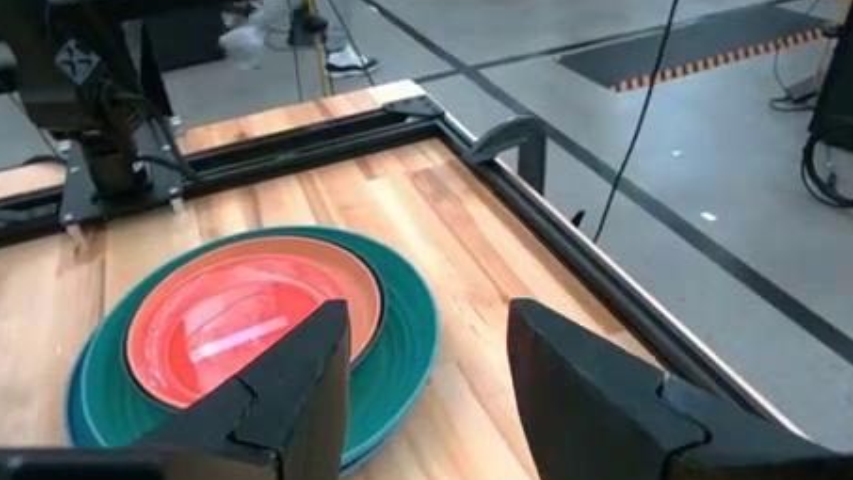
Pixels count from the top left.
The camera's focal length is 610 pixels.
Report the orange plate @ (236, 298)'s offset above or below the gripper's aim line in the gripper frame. Down by 17.9 centimeters
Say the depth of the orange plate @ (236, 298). 48.8 centimeters
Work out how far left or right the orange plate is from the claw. Left by 12.7 centimeters
